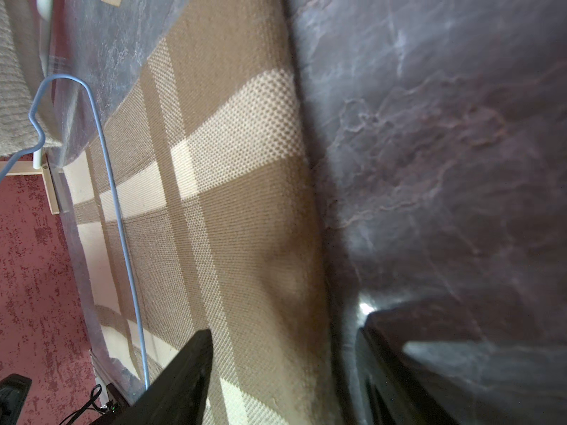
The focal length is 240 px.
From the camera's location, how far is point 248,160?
0.106m

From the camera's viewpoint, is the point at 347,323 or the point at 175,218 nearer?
the point at 347,323

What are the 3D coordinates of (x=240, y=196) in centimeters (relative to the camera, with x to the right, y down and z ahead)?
(-2.1, -0.8, 11.4)

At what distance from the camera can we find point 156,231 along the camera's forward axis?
190 millimetres

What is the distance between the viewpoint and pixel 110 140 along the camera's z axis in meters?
0.225

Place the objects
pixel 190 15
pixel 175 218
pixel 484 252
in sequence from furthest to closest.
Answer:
pixel 175 218 > pixel 190 15 > pixel 484 252

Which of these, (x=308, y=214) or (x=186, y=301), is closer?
(x=308, y=214)

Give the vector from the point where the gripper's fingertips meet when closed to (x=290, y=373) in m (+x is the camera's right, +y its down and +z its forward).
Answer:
(0.004, 0.019, 0.014)

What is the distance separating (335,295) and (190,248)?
0.334 feet

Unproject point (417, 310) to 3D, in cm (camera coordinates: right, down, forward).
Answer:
(4.6, 3.1, 8.3)

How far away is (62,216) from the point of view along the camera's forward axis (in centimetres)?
56.1

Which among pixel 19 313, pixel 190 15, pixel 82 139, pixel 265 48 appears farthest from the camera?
pixel 19 313

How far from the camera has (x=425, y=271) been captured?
0.260ft

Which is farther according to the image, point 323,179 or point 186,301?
point 186,301

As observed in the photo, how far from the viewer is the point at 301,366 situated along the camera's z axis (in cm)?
10.4

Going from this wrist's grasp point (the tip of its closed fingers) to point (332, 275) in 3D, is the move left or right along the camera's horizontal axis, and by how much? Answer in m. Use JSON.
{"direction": "right", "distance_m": 0.021}

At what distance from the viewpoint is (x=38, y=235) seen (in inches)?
23.36

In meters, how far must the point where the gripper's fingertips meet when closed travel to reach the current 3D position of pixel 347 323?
0.029

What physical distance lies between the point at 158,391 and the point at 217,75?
0.115 m

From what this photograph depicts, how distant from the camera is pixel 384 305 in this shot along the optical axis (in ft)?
0.295

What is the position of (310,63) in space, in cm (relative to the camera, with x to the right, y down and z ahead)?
(1.0, -5.4, 9.2)

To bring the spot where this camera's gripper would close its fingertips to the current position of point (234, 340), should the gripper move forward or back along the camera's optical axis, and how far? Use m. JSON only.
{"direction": "forward", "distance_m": 0.047}

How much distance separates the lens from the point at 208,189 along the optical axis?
13.3cm

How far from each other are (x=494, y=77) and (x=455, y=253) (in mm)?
45

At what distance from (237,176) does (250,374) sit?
0.105 metres

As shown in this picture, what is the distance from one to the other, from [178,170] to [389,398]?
147mm
